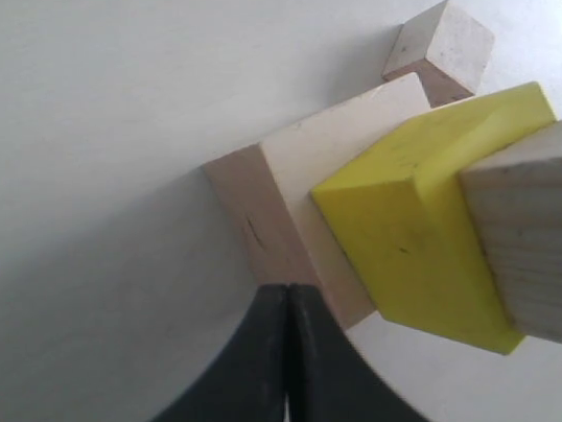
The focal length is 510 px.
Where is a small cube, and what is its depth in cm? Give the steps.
Pixel: (443, 45)
Edges: (400, 30), (481, 76)
Size in the image = sqrt((481 - 400)^2 + (76 - 30)^2) = 93 px
Physical size ≈ 5.5 cm
Distance = focal length * physical size / size in the image = 510 * 5.5 / 93 = 30.2 cm
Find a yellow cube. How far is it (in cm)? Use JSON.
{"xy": [395, 210], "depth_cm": 15.0}
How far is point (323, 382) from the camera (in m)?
0.08
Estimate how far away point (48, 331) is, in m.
0.23
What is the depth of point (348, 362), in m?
0.08
